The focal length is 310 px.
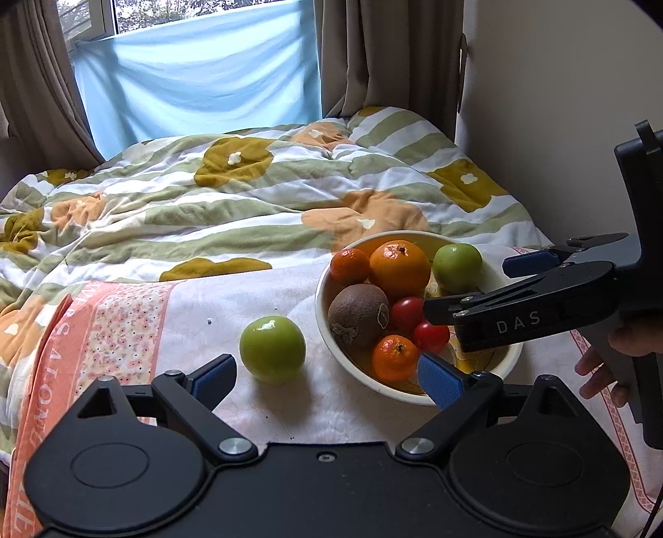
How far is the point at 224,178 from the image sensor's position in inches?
32.56

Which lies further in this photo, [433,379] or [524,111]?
[524,111]

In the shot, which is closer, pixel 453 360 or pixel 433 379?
pixel 433 379

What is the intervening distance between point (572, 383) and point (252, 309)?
0.35 m

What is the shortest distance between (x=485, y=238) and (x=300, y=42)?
1.18 m

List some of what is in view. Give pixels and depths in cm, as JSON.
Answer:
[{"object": "pink-bordered cloth", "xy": [124, 327], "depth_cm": 29.9}, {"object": "loose green apple", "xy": [272, 348], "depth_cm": 23.6}, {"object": "bowl", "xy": [397, 393], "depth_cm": 21.5}, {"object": "blue sheet", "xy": [199, 83], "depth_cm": 110.6}]

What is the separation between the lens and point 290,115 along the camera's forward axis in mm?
1301

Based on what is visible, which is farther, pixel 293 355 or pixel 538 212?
pixel 538 212

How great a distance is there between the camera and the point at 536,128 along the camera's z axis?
748 mm

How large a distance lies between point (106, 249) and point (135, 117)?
2.993 feet

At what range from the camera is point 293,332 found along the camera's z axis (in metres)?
0.25

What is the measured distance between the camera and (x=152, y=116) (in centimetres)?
114.8

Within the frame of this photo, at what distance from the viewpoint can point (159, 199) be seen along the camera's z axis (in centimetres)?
79.7

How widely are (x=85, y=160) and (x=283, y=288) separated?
148.3cm

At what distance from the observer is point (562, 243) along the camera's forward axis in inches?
30.03

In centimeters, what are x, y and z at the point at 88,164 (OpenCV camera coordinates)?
(-116.9, -60.5, 109.1)

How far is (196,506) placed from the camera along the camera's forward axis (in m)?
0.04

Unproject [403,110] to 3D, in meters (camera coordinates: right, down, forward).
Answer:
(0.279, -0.643, 0.968)
